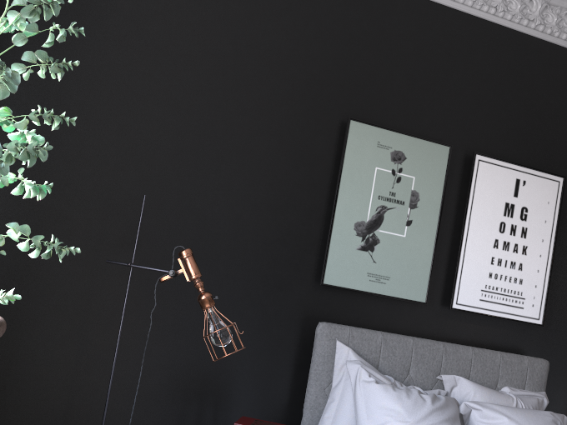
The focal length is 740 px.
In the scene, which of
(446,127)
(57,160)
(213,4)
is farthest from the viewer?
(446,127)

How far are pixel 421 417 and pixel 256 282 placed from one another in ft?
4.04

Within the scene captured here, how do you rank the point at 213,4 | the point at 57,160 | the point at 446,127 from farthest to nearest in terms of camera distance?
1. the point at 446,127
2. the point at 213,4
3. the point at 57,160

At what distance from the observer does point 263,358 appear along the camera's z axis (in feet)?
14.7

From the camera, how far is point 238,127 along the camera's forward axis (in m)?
4.49

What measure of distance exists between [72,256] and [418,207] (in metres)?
2.25

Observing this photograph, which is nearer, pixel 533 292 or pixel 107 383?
pixel 107 383

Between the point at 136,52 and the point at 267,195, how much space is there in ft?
3.76

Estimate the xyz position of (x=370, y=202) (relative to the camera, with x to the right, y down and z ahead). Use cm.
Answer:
(55, -6, 478)

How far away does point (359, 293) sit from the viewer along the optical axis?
4.78m

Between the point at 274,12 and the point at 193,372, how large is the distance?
2.25m

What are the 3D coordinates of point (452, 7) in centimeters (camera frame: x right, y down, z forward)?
(113, -138, 515)

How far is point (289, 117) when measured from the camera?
4.63 m

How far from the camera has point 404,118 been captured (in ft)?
16.3

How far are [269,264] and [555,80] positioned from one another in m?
2.56

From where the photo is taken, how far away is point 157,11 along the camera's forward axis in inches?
170

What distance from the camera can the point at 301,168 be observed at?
15.3ft

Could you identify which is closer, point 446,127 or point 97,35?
point 97,35

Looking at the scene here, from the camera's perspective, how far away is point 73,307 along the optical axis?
405 cm

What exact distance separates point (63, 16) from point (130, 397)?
7.17 feet

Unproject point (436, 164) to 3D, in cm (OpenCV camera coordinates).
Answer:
(101, -31, 499)

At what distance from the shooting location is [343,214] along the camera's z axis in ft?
15.4

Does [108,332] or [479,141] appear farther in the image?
[479,141]
